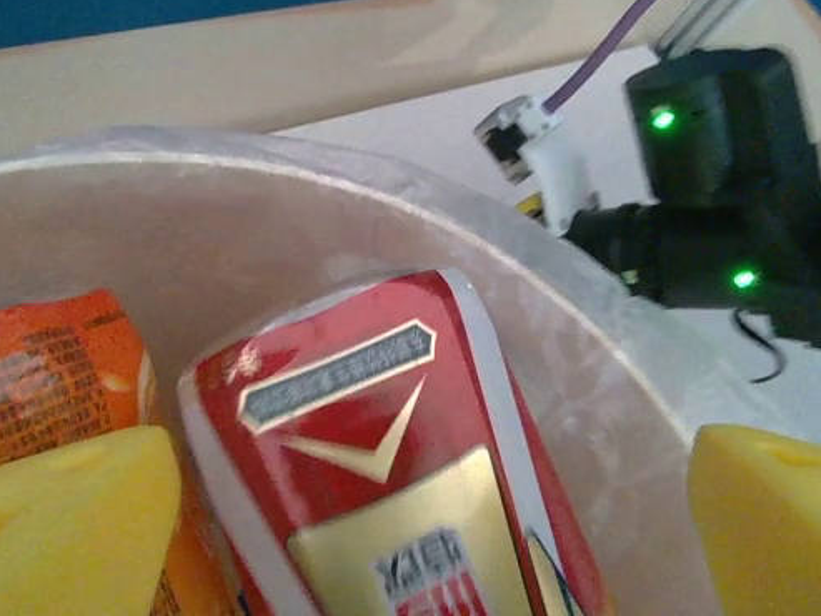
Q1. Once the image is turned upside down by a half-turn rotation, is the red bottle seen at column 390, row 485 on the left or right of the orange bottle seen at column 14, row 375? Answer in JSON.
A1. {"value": "left"}

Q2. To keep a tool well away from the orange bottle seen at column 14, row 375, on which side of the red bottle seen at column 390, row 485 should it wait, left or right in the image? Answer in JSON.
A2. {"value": "right"}

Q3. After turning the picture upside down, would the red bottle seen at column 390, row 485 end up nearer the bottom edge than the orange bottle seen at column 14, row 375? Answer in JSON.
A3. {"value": "no"}

